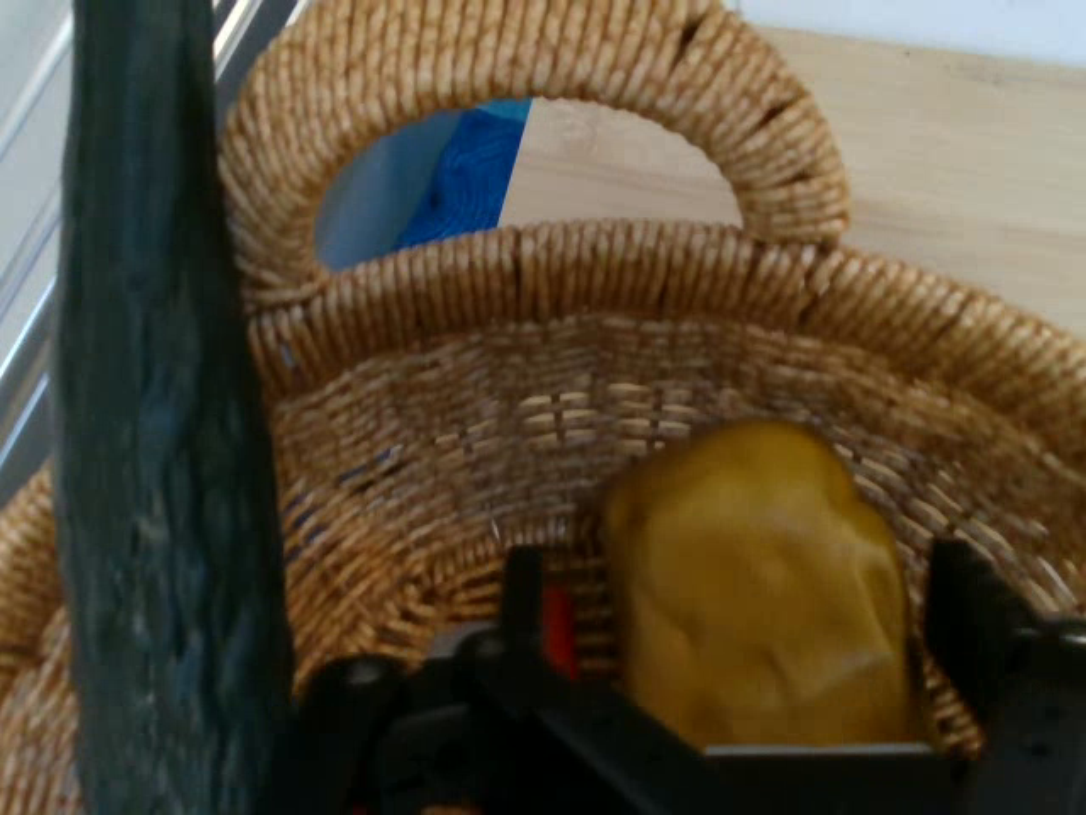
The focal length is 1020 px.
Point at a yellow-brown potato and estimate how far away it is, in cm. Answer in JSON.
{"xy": [754, 584], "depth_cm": 17.7}
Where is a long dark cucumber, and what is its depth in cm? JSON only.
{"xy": [160, 476], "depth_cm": 15.4}
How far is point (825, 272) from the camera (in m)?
0.172
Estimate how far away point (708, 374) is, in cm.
20.3
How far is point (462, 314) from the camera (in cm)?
19.3
